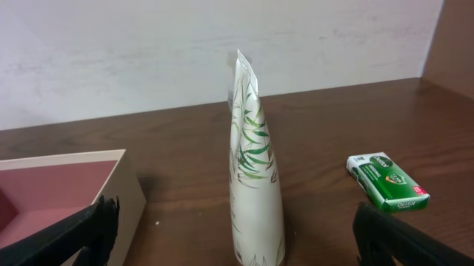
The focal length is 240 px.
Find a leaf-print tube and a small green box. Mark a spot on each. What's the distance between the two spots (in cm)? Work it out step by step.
Leaf-print tube: at (255, 196), depth ~ 17.6 cm
Small green box: at (395, 193), depth ~ 27.4 cm
Gap across the image ~ 17.1 cm
Depth gap = 27.4 - 17.6 = 9.8 cm
Distance = sqrt(gap across the image**2 + depth gap**2) = sqrt(17.1**2 + 9.8**2) = 19.7 cm
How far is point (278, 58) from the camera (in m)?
0.560
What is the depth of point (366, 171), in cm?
30.9
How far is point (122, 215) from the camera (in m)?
0.263
